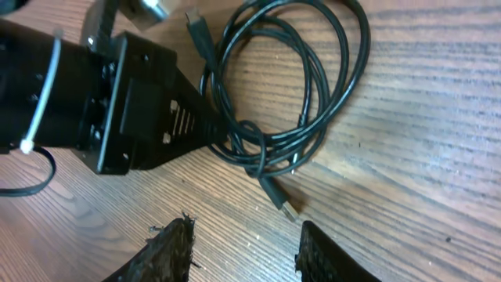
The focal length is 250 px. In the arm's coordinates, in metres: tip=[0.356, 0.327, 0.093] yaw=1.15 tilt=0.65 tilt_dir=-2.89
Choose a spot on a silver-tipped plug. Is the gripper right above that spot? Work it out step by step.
Silver-tipped plug: pixel (279, 198)
Going straight down, the gripper lands at: (308, 196)
Offset right in the picture ~ -0.020 m
Offset up in the picture ~ -0.002 m
Picture right, in the arm's axes = (cos(yaw), sin(yaw)) = (cos(1.15), sin(1.15)) = (0.408, 0.913)
Picture up, in the arm's axes = (-sin(yaw), cos(yaw)) = (-0.913, 0.408)
Move = offset right * picture right + offset up * picture up = -0.020 * (0.408, 0.913) + (-0.002) * (-0.913, 0.408) = (-0.006, -0.019) m
Goal = tip + move = (0.356, 0.327) + (-0.006, -0.019) = (0.350, 0.308) m
Length of the move = sqrt((-0.006)**2 + (-0.019)**2) = 0.01992 m
Lined up (within 0.02 m)? 0.01992 < 0.02, so yes
